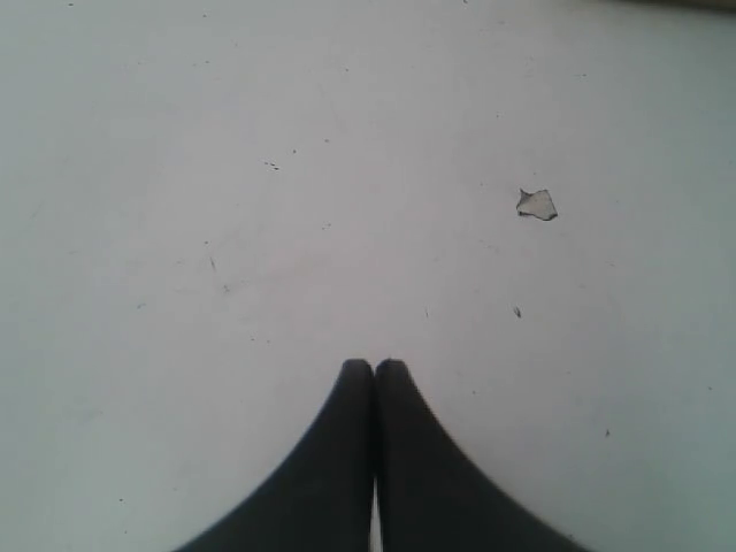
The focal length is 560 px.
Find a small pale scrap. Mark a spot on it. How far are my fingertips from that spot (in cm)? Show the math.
Where the fingertips would meet: at (374, 401), depth ≈ 12.0 cm
Small pale scrap: at (536, 205), depth ≈ 29.5 cm
Forward = object depth - fingertip depth = 29.5 - 12.0 = 17.5 cm
Right of the fingertips ≈ 8.7 cm
Down from the fingertips ≈ -5.5 cm
Distance = sqrt(forward^2 + right^2 + down^2) = sqrt(17.5^2 + 8.7^2 + (-5.5)^2) = 20.3 cm
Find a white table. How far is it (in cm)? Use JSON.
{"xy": [229, 173], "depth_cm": 29.8}
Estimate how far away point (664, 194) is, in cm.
30.6
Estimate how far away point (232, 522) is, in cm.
6.4
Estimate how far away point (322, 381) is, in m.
0.229
